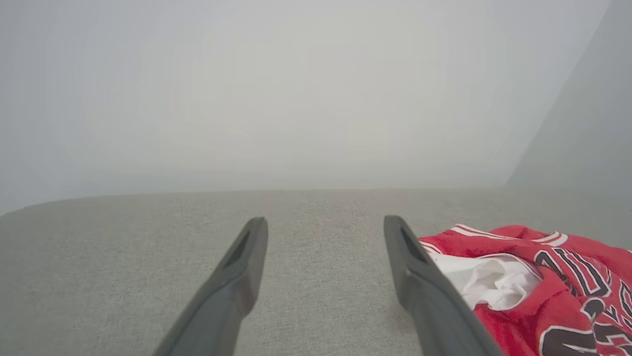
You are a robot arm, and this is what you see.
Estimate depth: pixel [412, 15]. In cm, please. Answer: 45.7 centimetres
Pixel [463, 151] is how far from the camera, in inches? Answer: 25.8 inches
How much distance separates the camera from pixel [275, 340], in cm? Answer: 25.1 centimetres
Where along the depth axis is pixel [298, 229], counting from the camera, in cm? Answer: 36.6 centimetres
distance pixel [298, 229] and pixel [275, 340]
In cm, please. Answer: 13.8 centimetres
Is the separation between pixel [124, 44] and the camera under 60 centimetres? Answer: yes
